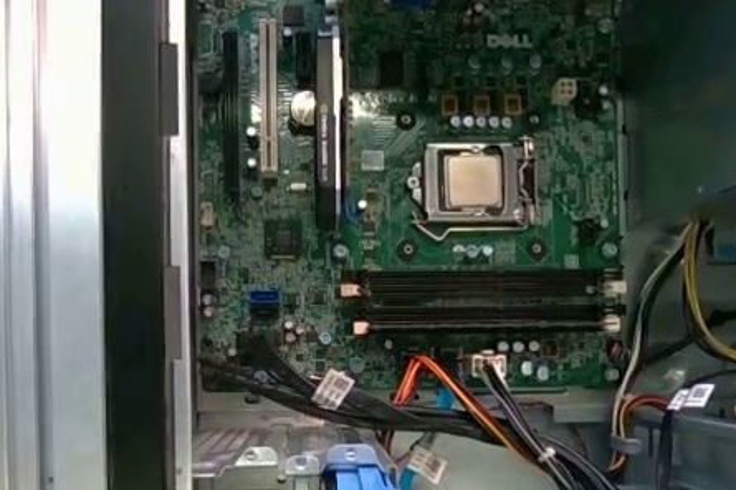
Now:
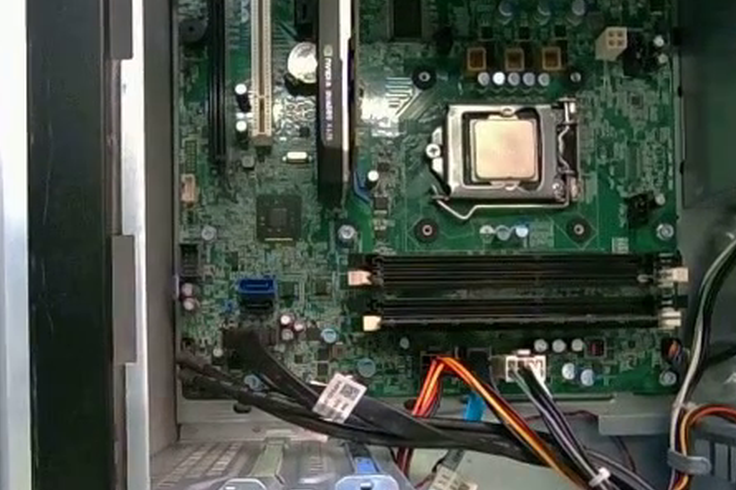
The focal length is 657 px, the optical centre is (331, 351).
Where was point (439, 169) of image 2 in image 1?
[418, 198]
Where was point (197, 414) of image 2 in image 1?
[214, 404]
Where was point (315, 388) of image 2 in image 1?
[313, 381]
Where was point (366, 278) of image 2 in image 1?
[356, 290]
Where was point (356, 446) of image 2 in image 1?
[347, 429]
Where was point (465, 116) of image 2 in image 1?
[440, 153]
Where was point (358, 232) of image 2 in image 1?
[349, 251]
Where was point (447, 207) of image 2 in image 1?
[425, 230]
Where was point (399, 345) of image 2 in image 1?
[384, 346]
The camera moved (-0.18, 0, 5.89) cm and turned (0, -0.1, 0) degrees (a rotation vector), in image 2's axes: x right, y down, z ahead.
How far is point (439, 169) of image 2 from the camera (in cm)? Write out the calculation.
In image 1: (418, 198)
Lens distortion: small
Without the rotation = (418, 198) rotated by (0, 0.1, 0) degrees = (419, 198)
Shift in y = 198 - 169 = 29 px
Pixels from centre = 198 - 351 = -153 px
Depth = (focal length · move down - pixels from centre · move ahead) / shift = (657 · 0 - (-153) · 5.89) / 29 = (0 - (-901.17)) / 29 = 901.17 / 29 = 31.1 cm
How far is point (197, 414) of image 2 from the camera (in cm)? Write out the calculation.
In image 1: (214, 404)
Lens distortion: small
Without the rotation = (214, 404) rotated by (0, 0.1, 0) degrees = (215, 404)
Shift in x = 215 - 197 = 18 px
Pixels from centre = 215 - 331 = -116 px
Depth = (focal length · move right - pixels from centre · move ahead) / shift = (657 · (-0.18) - (-116) · 5.89) / 18 = (-118.26 - (-683.24)) / 18 = 564.98 / 18 = 31.4 cm
